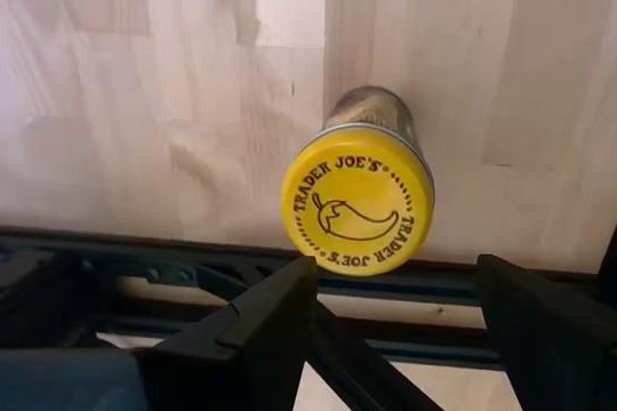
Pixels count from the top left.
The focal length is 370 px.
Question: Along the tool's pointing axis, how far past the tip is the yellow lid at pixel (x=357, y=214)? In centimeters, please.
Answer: 1.1cm.

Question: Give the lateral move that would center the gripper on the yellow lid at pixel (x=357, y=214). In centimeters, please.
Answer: Left by 1.0cm.

